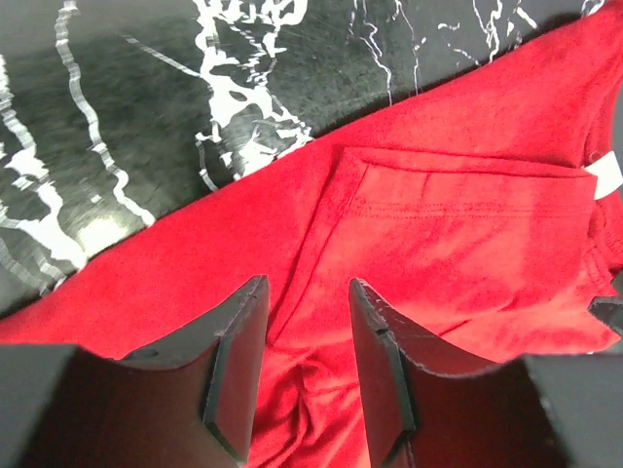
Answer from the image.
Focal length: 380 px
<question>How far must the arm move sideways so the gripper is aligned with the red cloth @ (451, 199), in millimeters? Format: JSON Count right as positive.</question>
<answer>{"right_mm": 79}</answer>
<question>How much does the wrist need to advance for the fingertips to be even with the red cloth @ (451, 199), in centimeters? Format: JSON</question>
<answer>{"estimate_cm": 7.2}</answer>
